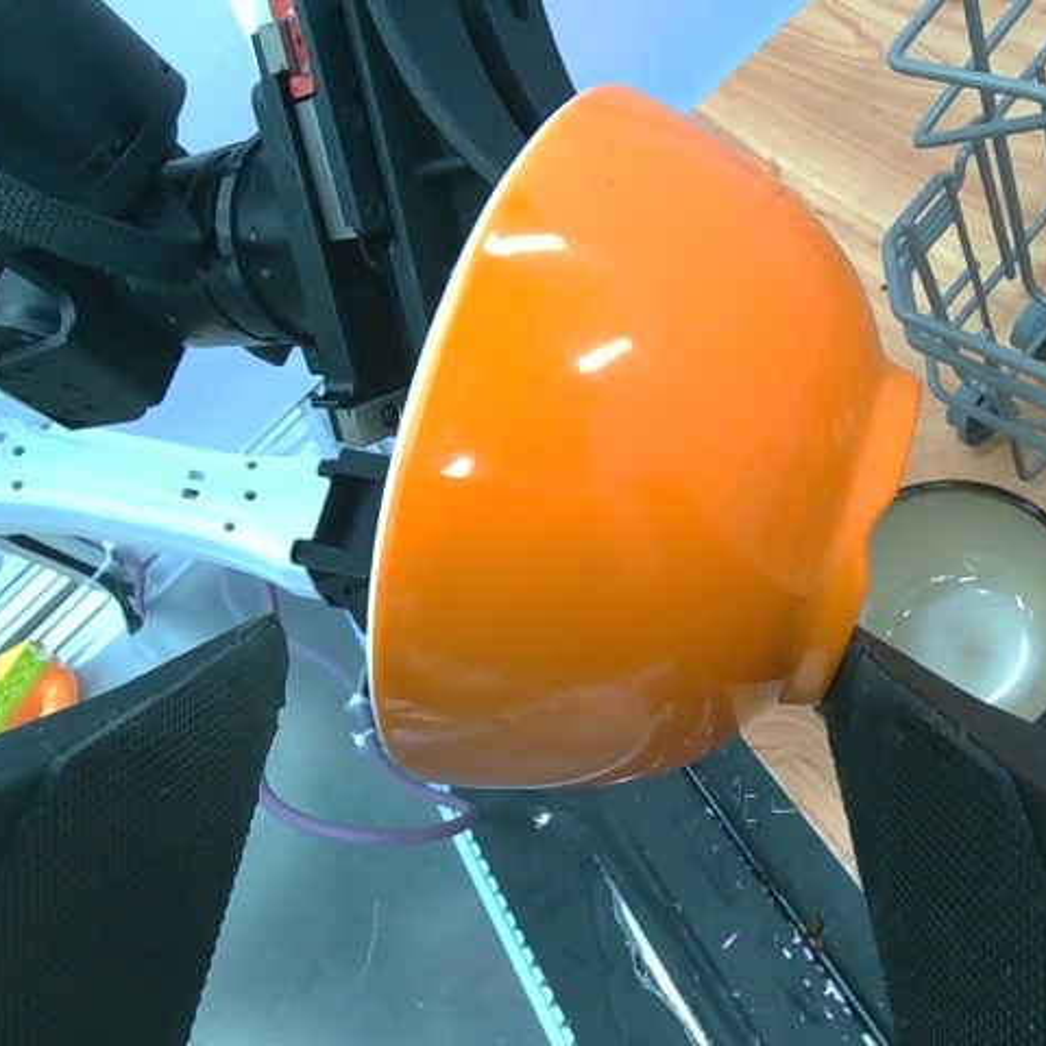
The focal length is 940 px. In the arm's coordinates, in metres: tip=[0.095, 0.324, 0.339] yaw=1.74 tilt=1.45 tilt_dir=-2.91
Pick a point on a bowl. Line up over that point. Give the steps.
Bowl: at (663, 402)
Where the gripper would land: (952, 933)
Gap right in the image ≈ 0.038 m (measured parallel to the ground, though from here the point appears left of the landing spot)
Gap up in the image ≈ 0.007 m
Image right, in the arm's axes = (cos(yaw), sin(yaw)) = (cos(1.74), sin(1.74)) = (-0.168, 0.986)
Image up, in the arm's axes = (-sin(yaw), cos(yaw)) = (-0.986, -0.168)
Move = gap right × image right + gap up × image up = 0.038 × (-0.168, 0.986) + 0.007 × (-0.986, -0.168) = (-0.013, 0.036) m
New position = tip + move = (0.095, 0.324) + (-0.013, 0.036) = (0.082, 0.360) m
Length of the move = √((-0.013)² + 0.036²) = 0.038 m
Lined up before moving (within 0.02 m)? 0.038 ≥ 0.02, so no
